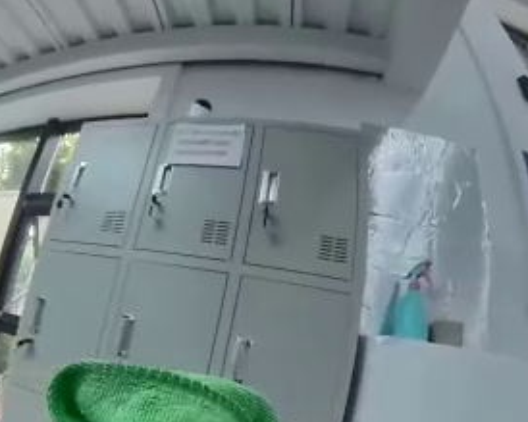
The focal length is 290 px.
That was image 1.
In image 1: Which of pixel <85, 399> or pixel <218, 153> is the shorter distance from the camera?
Pixel <85, 399>
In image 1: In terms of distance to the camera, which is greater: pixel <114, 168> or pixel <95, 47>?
Pixel <95, 47>
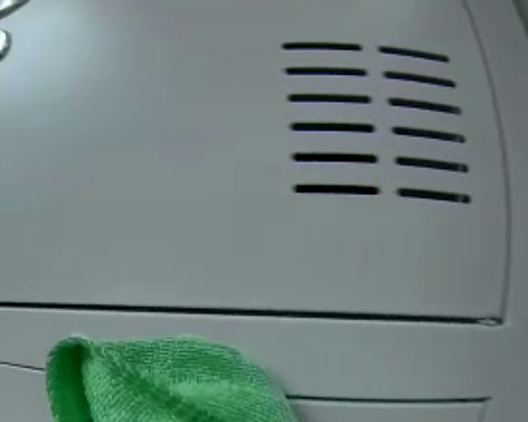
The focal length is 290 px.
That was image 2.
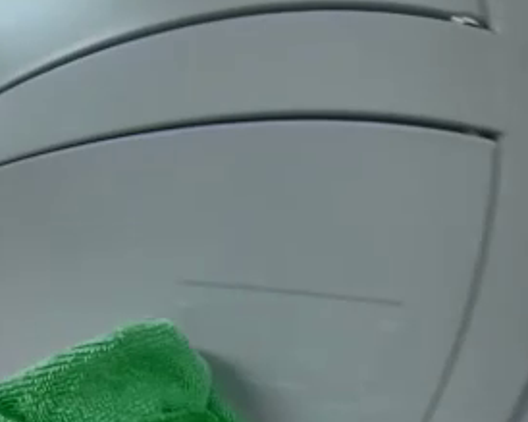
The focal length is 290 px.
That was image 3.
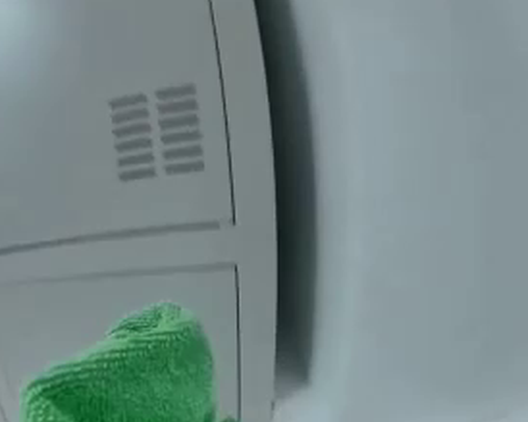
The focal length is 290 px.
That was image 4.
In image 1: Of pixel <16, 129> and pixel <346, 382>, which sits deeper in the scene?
Pixel <16, 129>
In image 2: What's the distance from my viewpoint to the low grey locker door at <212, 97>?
113mm
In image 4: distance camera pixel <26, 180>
206mm
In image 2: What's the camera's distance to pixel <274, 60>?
116mm
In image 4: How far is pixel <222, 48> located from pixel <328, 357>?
258mm
